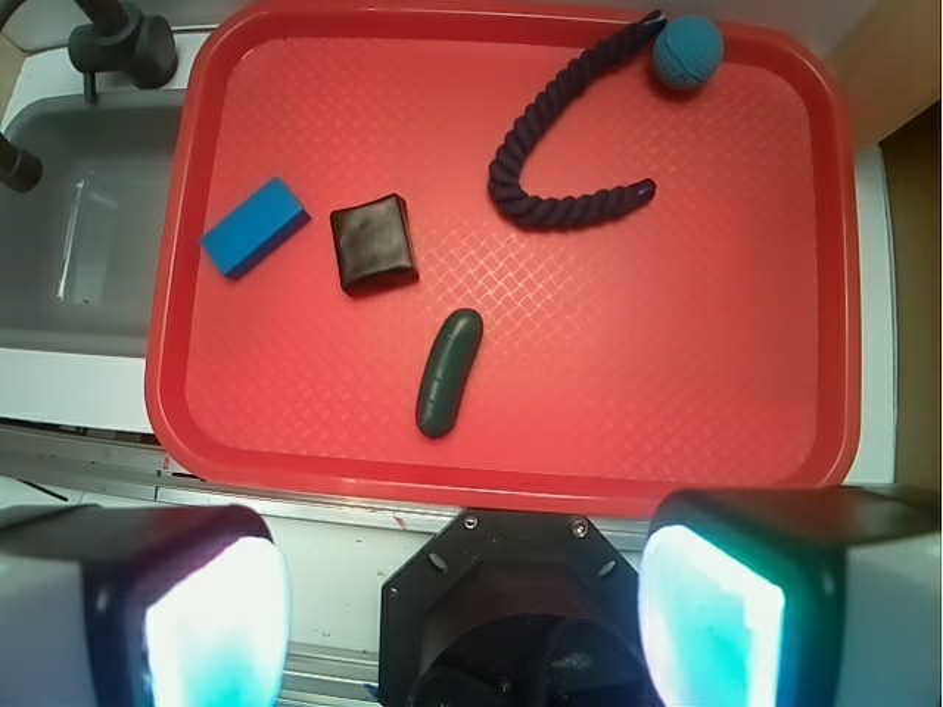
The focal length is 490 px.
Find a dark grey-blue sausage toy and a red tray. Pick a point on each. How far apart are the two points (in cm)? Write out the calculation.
Dark grey-blue sausage toy: pixel (448, 373), depth: about 26.8 cm
Red tray: pixel (709, 396), depth: about 28.2 cm
Difference across the image: about 15.4 cm
Depth difference = 28.2 - 26.8 = 1.4 cm
Straight-line distance = sqrt(difference across the image^2 + depth difference^2) = sqrt(15.4^2 + 1.4^2) = 15.5 cm
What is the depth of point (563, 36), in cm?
29.9
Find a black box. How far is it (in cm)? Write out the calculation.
Location: (373, 243)
Edges: (366, 203), (381, 289)
Apparent span = sqrt((381 - 366)^2 + (289 - 203)^2) = 87 px
True span: about 5.1 cm
Depth = focal length * true span / apparent span = 490 * 5.1 / 87 = 28.7 cm
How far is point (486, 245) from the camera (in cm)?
29.2
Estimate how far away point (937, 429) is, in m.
0.252
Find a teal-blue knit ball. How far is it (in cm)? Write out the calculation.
Location: (687, 52)
Edges: (653, 53), (722, 53)
Apparent span = 722 - 653 = 69 px
True span: about 4.1 cm
Depth = focal length * true span / apparent span = 490 * 4.1 / 69 = 29.1 cm
